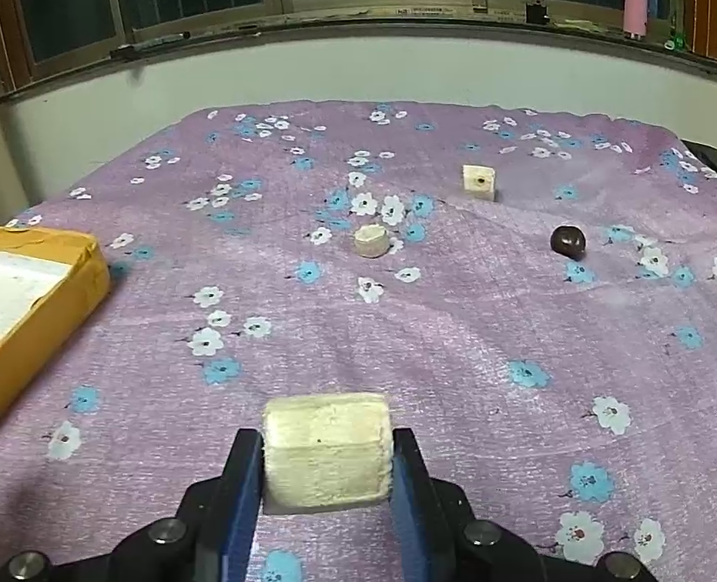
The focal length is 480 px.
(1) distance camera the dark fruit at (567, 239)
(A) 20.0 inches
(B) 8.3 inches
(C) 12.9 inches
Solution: C
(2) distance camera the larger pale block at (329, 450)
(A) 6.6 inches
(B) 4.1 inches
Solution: B
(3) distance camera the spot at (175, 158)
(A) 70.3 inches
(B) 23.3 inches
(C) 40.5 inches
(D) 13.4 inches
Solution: B
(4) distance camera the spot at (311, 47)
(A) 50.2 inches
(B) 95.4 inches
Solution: A
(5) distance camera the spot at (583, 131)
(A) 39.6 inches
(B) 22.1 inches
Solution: B
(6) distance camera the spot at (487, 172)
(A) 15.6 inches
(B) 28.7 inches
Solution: A
